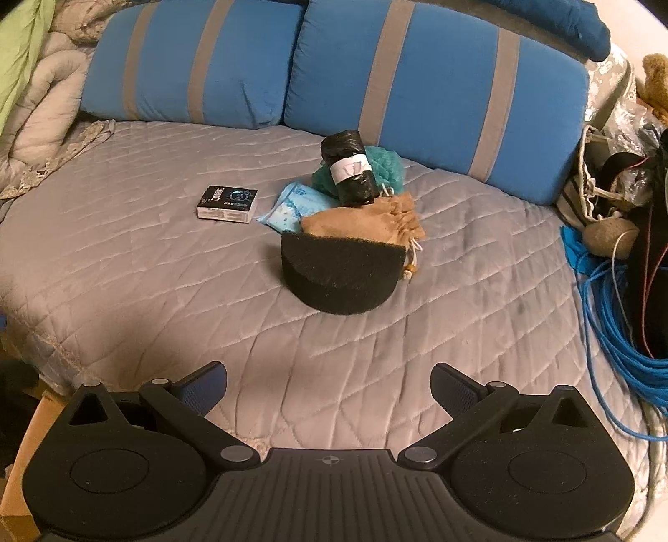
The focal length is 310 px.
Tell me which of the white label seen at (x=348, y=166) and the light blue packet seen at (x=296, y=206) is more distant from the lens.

the light blue packet

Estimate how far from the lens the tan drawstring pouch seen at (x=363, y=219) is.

about 325 mm

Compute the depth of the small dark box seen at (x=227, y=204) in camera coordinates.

about 357 mm

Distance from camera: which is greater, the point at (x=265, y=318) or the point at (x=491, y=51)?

the point at (x=491, y=51)

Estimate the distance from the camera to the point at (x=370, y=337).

about 278 mm

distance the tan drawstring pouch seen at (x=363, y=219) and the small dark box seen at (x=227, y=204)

about 166 mm

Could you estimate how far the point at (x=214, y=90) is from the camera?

about 509 mm

